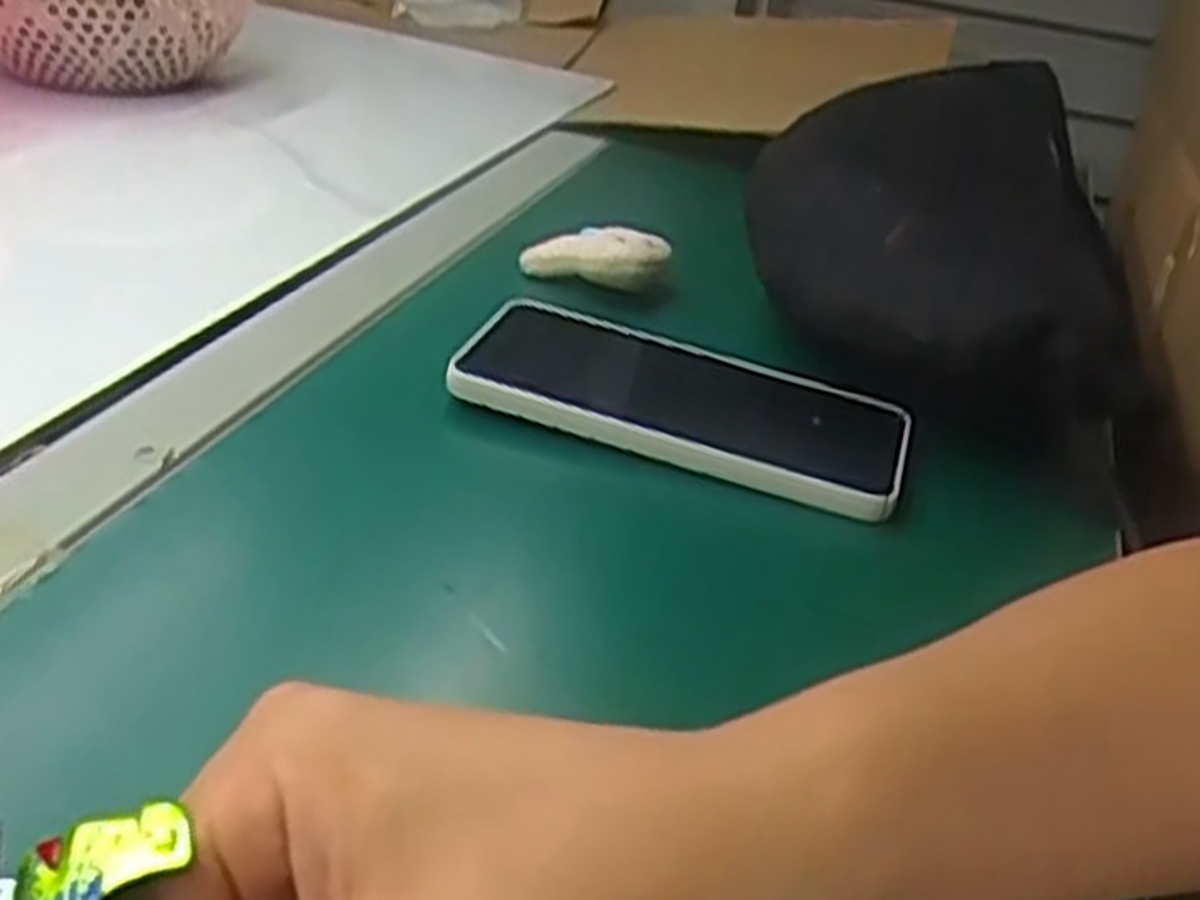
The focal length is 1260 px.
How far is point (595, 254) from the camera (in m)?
0.569
